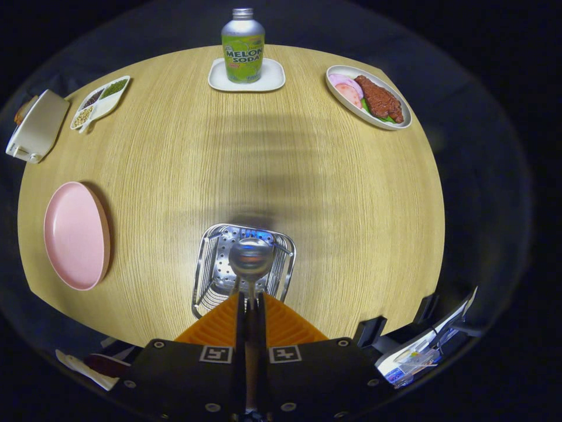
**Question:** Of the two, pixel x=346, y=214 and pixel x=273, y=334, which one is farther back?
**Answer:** Pixel x=346, y=214.

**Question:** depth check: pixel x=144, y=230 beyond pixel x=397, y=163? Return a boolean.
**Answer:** False

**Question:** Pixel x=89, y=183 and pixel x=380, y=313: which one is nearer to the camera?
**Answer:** Pixel x=89, y=183.

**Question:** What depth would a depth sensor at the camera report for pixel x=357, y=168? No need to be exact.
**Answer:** Around 11 inches.

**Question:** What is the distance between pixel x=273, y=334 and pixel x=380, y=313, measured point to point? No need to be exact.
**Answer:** Around 12 inches.

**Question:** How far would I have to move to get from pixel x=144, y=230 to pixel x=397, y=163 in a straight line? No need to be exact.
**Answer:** Around 18 inches.

